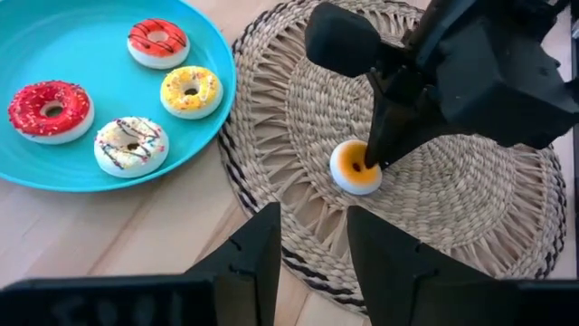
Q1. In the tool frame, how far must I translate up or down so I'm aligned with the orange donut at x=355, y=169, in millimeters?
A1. down by 29 millimeters

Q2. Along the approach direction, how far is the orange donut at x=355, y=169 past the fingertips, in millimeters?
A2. about 128 millimeters

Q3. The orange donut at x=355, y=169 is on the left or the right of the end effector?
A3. right

